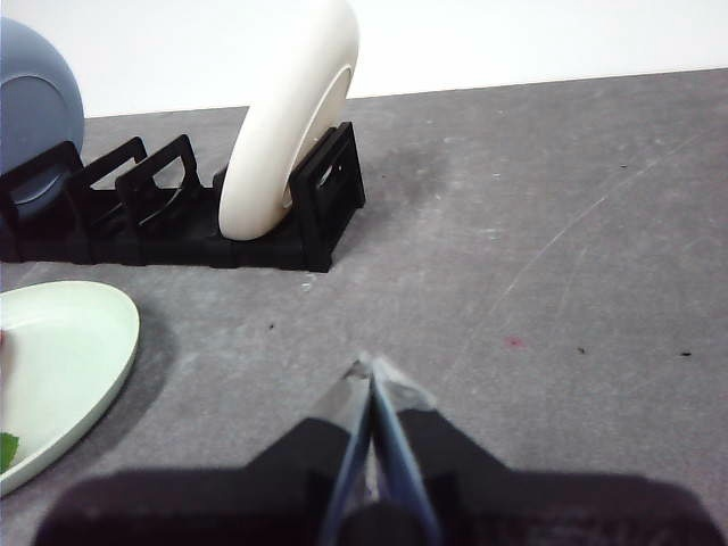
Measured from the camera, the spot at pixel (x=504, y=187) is 0.47 m away.
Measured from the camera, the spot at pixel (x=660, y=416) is 0.25 m away.
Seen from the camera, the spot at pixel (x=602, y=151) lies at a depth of 0.50 m.
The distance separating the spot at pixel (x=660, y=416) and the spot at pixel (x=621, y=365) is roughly 0.04 m.
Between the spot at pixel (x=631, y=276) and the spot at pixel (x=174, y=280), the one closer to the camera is the spot at pixel (x=631, y=276).
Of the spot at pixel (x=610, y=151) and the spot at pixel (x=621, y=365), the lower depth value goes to the spot at pixel (x=621, y=365).
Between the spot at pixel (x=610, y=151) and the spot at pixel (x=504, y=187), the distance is 0.12 m.
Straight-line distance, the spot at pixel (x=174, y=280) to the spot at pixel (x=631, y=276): 0.34 m.
